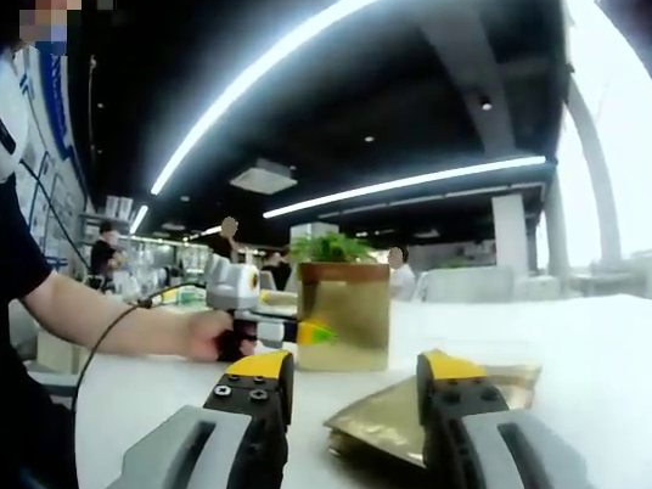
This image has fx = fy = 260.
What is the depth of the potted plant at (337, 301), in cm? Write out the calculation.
Real size: about 12.5 cm
Opposite edges: (298, 301), (388, 301)
Apparent size = 388 - 298 = 90 px
Depth = focal length * real size / apparent size = 260 * 12.5 / 90 = 36.1 cm
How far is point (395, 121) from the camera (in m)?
3.065
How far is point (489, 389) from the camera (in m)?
0.068
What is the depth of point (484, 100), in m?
2.390
